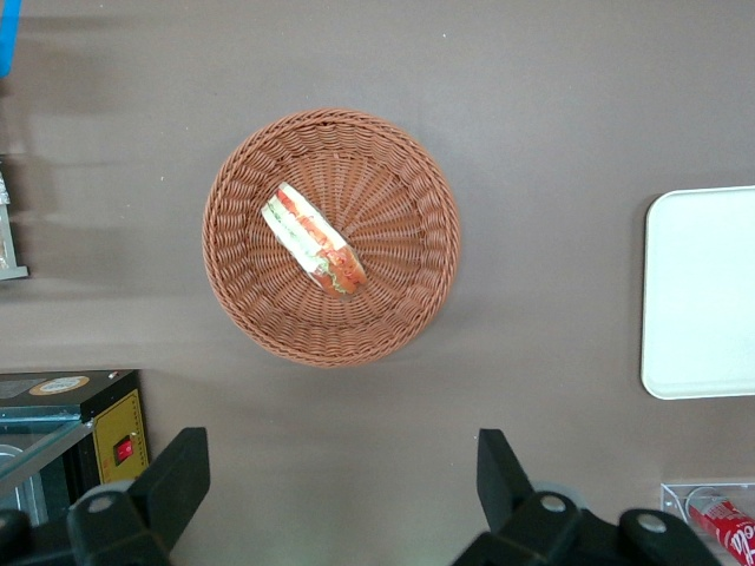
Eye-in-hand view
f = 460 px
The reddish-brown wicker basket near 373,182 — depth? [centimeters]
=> 55.1
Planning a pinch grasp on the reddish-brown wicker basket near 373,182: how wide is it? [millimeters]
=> 291
